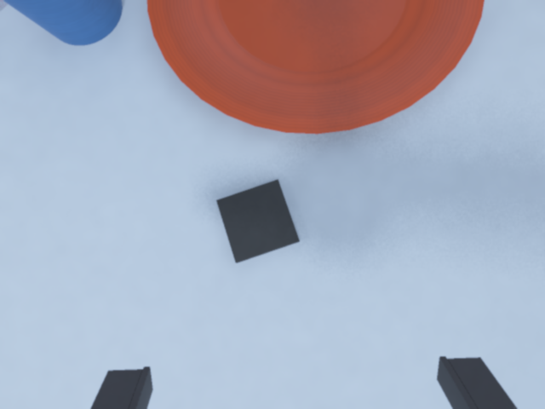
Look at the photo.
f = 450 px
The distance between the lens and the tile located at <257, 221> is 12 in.
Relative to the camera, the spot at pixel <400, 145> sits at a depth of 13 in.
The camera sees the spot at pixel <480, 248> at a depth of 12 in.
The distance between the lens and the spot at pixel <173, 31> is 14 in.
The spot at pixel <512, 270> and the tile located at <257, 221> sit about 7 in from each other.
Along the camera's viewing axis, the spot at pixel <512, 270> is 12 in out.
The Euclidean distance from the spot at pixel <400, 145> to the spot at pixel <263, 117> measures 4 in.
